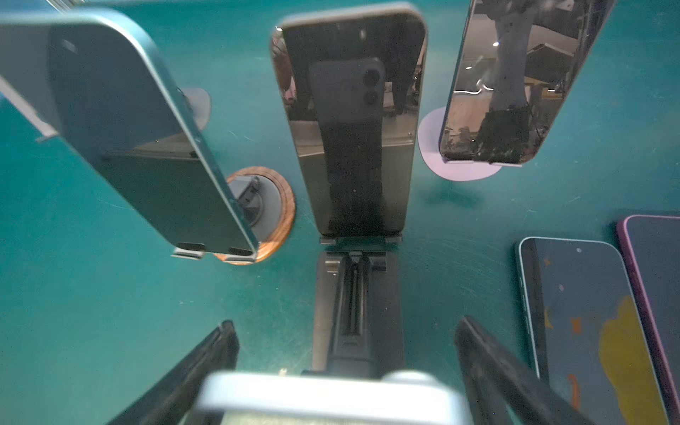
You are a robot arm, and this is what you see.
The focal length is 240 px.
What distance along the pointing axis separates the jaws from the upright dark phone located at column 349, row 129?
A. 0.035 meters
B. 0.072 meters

B

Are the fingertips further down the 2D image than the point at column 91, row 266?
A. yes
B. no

A

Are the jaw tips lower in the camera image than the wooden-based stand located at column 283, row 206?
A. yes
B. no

A

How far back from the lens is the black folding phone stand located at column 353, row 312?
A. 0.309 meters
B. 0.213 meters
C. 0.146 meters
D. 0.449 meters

C

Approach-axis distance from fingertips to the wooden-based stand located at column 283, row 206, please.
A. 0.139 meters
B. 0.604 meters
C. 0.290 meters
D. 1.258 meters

A

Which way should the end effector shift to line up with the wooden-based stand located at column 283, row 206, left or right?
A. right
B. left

B

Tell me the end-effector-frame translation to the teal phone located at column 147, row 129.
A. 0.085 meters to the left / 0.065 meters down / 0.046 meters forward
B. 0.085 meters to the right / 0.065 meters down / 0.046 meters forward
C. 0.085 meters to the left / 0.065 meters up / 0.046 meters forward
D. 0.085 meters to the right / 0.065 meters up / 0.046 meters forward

C

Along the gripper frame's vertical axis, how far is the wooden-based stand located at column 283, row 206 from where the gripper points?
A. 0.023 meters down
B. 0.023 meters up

A

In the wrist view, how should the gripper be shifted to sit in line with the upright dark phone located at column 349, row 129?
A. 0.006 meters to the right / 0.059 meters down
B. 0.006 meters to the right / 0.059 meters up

B

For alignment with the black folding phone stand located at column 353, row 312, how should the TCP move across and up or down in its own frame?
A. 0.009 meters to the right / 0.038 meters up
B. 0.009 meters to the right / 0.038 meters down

B

